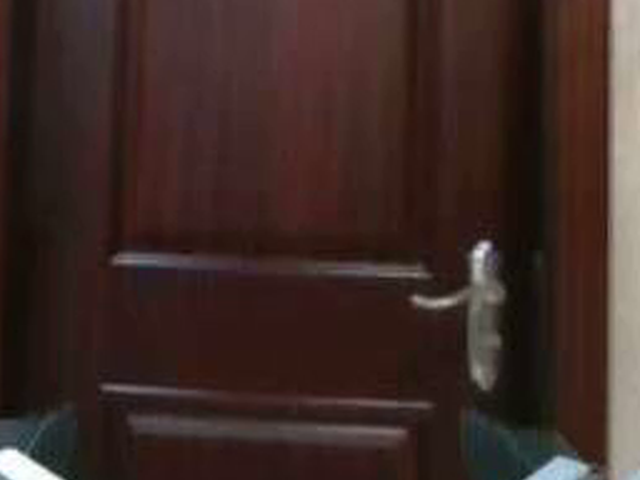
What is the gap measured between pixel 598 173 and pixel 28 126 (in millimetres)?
732

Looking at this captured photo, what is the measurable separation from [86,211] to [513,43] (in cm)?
60.3

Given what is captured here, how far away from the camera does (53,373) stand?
3.582ft

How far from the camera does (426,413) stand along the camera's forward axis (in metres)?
1.126

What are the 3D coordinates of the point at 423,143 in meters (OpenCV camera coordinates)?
(0.135, -0.099, 1.122)

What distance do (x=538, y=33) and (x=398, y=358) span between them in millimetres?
366

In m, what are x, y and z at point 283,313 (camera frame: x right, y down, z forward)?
(-0.054, 0.074, 1.116)

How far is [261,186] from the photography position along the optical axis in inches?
43.76

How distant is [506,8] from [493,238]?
0.763ft

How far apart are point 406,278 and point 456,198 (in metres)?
0.105

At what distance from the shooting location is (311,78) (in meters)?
1.112

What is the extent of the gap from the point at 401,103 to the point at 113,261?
1.386 ft

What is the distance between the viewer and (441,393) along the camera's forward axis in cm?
112.6

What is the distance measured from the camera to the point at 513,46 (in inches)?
44.12

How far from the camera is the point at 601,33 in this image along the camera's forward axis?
1018 mm

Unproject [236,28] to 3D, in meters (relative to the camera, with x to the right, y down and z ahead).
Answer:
(-0.118, -0.217, 1.105)

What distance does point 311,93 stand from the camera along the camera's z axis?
3.650 feet

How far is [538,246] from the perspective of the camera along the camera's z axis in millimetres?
1066
